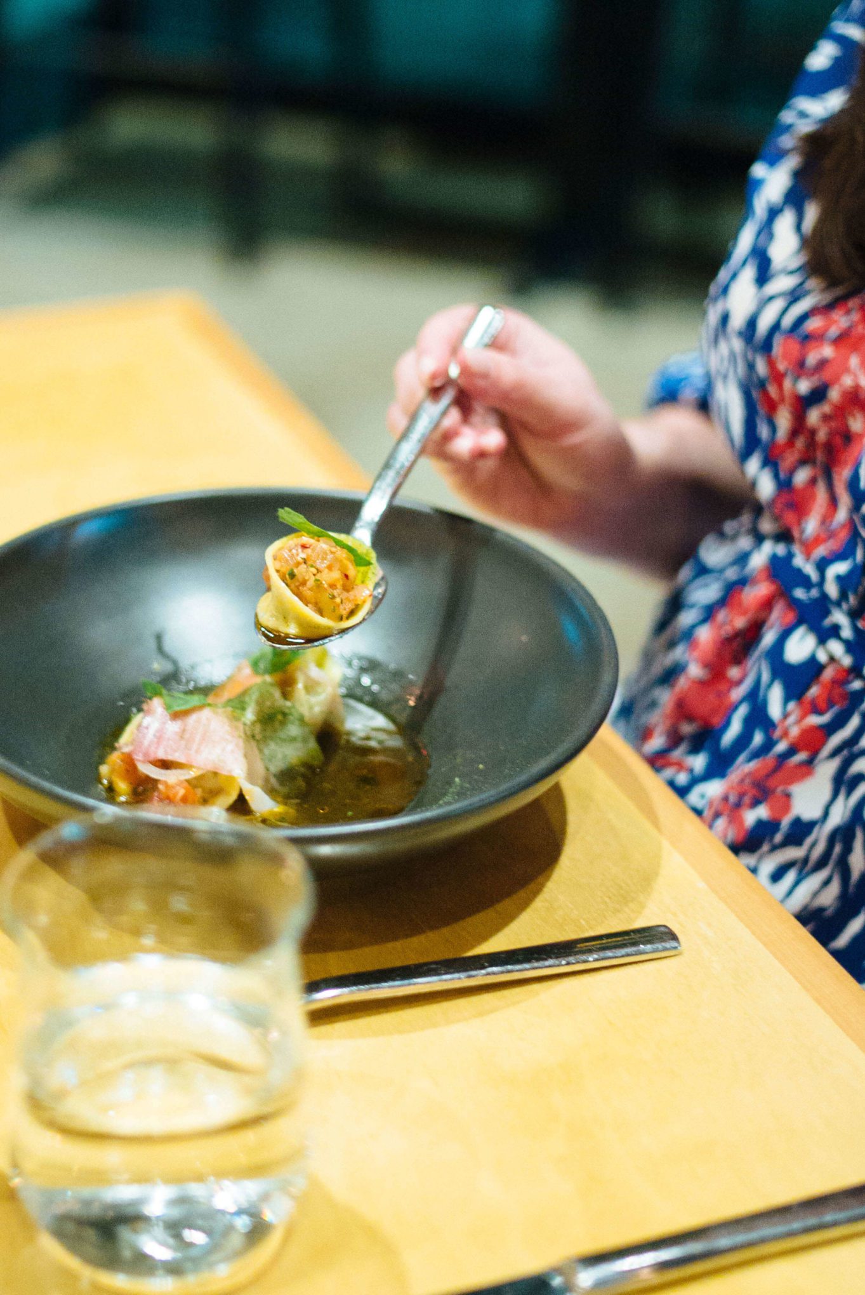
Pick the farther one: the filled pasta parcel near (315,580) or the metal knife near (495,967).
A) the metal knife
B) the filled pasta parcel
Answer: B
Would the filled pasta parcel near (315,580) make it through a 20 mm-wide passage?
A) Yes
B) No
Answer: B
I need the length of the herb leaf garnish near (322,535).
A) 40 mm
B) 4 mm
C) 8 mm
D) 18 mm
Answer: A
Measure the pink cured meat slice near (190,738) to the pasta in broth near (266,749), straight line.
A) 30 mm
B) 18 mm
Answer: A
Measure the pasta in broth near (266,749) for me, longest side.
A) 109 mm
B) 70 mm
Answer: A
